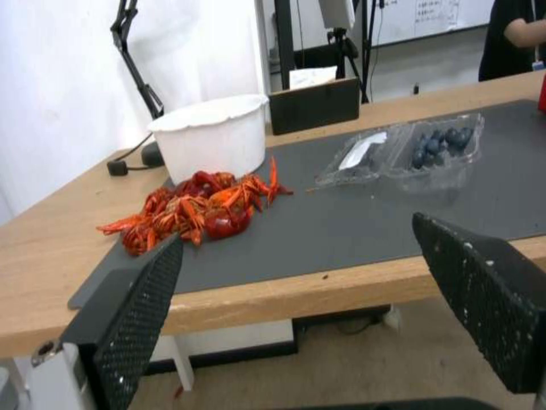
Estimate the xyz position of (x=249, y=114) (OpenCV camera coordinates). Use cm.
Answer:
(-3.8, -11.8, 46.4)

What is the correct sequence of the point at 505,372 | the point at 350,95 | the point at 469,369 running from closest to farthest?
1. the point at 505,372
2. the point at 350,95
3. the point at 469,369

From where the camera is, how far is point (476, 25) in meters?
2.532

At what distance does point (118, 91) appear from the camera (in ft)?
2.713

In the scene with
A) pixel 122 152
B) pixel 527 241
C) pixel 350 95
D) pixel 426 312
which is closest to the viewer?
pixel 527 241

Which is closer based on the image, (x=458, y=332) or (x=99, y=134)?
(x=99, y=134)

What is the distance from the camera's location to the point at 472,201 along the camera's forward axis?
31.6cm

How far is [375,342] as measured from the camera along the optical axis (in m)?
1.148

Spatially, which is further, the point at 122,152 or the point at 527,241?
the point at 122,152

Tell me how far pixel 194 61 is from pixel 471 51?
3143 millimetres

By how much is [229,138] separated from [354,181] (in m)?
0.203

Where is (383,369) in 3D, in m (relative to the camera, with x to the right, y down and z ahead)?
(0.425, 0.461, 1.055)

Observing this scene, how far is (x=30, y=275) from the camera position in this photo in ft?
1.184

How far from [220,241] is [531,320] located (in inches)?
12.05

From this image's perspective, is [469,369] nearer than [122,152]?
No

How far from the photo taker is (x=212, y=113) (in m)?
0.620

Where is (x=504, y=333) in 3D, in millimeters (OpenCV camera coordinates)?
(60, 24, 70)

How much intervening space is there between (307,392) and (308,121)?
0.760m

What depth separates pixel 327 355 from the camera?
3.750 feet

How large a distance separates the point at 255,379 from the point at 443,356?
2.412 feet

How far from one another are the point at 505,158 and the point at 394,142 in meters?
0.149

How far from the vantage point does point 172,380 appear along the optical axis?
1.171m

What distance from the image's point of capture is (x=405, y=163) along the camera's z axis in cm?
40.3
